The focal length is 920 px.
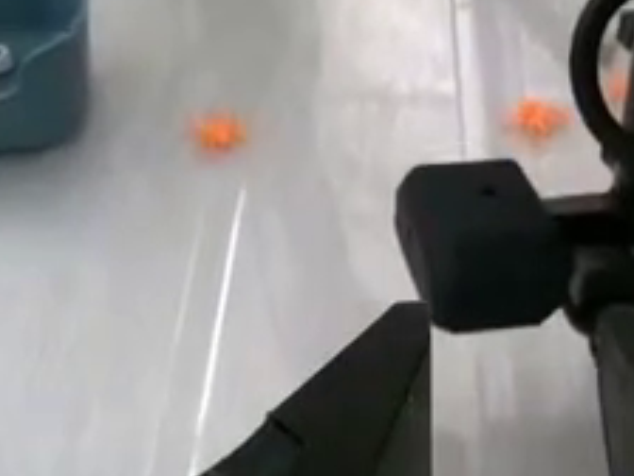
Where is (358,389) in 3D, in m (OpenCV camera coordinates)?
(0.004, 0.013, 0.082)

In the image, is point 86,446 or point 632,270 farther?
point 86,446

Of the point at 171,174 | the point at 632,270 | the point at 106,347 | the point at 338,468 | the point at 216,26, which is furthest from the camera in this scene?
the point at 216,26

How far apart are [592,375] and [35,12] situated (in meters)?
0.315

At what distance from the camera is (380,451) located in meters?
0.070

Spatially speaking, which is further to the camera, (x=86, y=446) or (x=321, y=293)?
(x=321, y=293)

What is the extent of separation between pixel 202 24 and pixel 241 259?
0.166m

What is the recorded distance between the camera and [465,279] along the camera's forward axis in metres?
0.238

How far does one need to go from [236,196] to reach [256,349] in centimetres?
8.1

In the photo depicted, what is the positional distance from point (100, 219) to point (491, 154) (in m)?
0.173

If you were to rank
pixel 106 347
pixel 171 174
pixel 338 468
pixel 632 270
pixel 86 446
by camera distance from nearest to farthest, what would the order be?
pixel 338 468
pixel 632 270
pixel 86 446
pixel 106 347
pixel 171 174

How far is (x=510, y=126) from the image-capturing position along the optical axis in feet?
1.413

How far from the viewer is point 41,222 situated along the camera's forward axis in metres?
0.391

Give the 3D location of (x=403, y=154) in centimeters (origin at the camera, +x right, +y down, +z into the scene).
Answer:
(4.0, -3.9, 41.9)

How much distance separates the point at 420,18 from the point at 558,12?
0.079 m

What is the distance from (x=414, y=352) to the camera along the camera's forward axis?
0.295 ft

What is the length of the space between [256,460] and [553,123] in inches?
15.19

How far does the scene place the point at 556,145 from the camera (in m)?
0.421

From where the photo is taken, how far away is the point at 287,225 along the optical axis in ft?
1.274

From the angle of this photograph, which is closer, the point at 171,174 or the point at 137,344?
the point at 137,344

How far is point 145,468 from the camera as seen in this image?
31.5cm

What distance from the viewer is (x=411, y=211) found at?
0.821ft

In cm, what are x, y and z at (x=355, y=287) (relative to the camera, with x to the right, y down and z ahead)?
(1.6, 1.9, 36.5)
